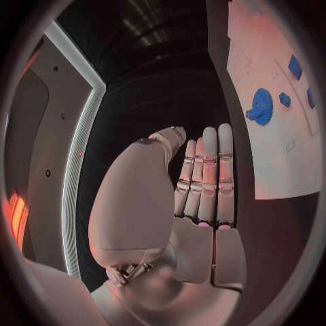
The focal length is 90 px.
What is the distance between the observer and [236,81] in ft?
0.701

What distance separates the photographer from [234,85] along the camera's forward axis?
23.5 cm

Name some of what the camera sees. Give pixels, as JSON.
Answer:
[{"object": "gear", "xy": [261, 106]}]
